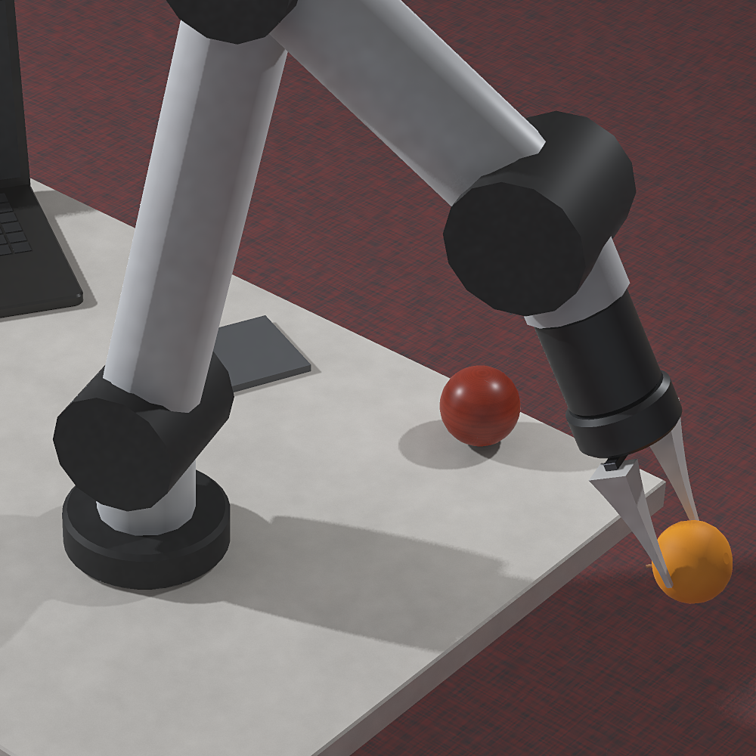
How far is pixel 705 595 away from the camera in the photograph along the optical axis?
1927mm

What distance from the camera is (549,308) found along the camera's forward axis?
71.38 inches

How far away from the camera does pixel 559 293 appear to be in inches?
71.01

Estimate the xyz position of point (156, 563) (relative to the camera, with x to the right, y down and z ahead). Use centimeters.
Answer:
(-17.3, 14.5, 207.9)

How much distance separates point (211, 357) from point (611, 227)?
36.3 centimetres

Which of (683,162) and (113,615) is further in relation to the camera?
(683,162)

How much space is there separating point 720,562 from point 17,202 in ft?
3.038

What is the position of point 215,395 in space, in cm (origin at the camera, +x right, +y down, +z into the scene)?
(-12.8, 1.4, 208.0)

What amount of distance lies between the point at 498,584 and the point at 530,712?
45.78 inches

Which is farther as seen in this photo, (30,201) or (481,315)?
(481,315)

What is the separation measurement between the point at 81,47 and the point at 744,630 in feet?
6.086

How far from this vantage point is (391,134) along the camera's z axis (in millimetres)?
1812

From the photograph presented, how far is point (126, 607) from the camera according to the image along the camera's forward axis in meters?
2.078

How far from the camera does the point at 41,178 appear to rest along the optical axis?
4290 millimetres

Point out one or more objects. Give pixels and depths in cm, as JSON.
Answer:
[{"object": "ball", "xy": [480, 405], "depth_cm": 222.9}]

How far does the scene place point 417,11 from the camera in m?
4.839

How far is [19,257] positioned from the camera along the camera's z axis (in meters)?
2.481

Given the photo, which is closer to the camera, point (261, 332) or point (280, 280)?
point (261, 332)
